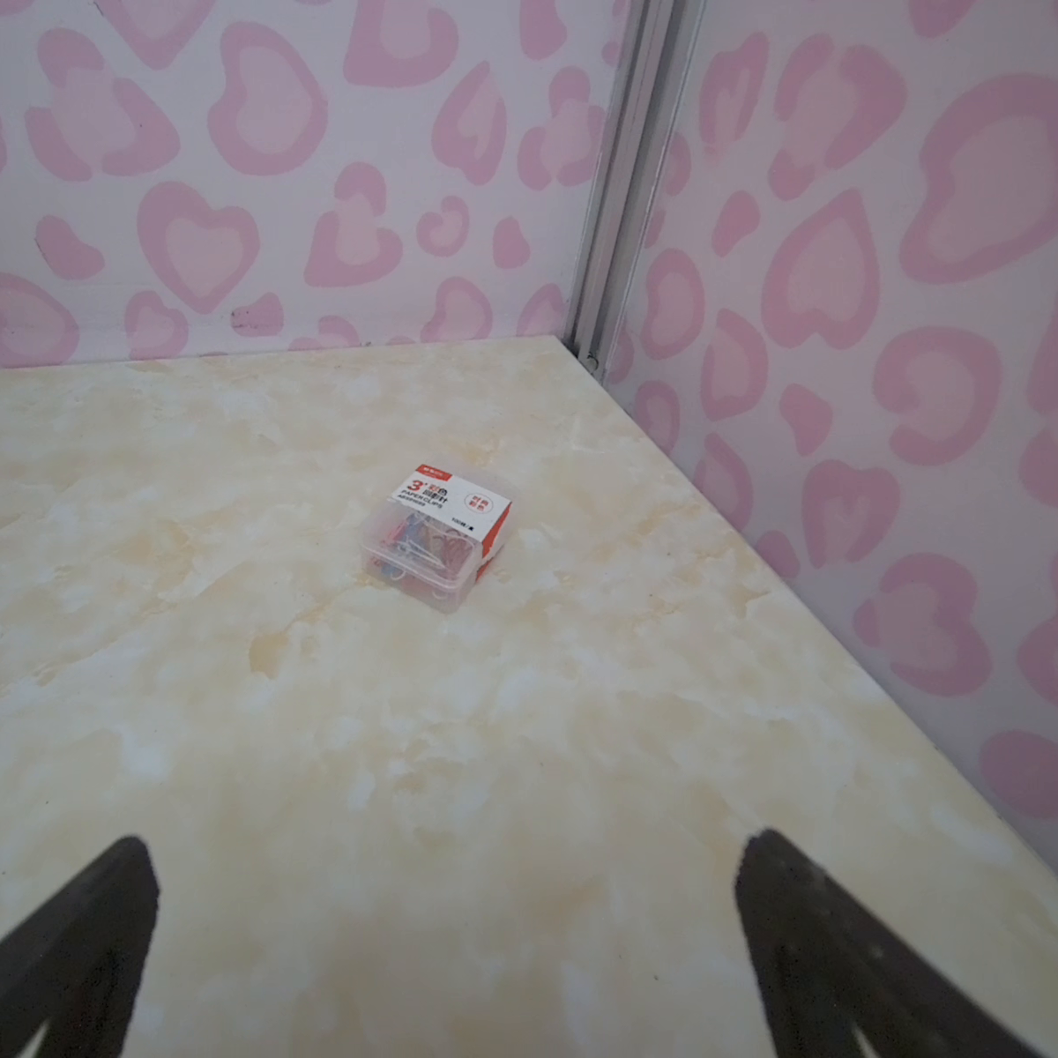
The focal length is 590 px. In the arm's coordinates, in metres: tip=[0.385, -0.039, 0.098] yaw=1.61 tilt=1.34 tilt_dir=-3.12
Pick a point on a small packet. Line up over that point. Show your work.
Small packet: pixel (433, 538)
Going straight down, the gripper lands at: (416, 1031)
Gap right in the picture ≈ 0.003 m
Gap up in the picture ≈ 0.156 m
Picture right, in the arm's axes = (cos(yaw), sin(yaw)) = (cos(1.61), sin(1.61)) = (-0.039, 0.999)
Picture up, in the arm's axes = (-sin(yaw), cos(yaw)) = (-0.999, -0.039)
Move = gap right × picture right + gap up × picture up = 0.003 × (-0.039, 0.999) + 0.156 × (-0.999, -0.039) = (-0.156, -0.003) m
Target = tip + move = (0.385, -0.039) + (-0.156, -0.003) = (0.229, -0.042) m
Length of the move = √((-0.156)² + (-0.003)²) = 0.156 m
Lined up to begin with (within 0.02 m)? 0.156 ≥ 0.02, so no
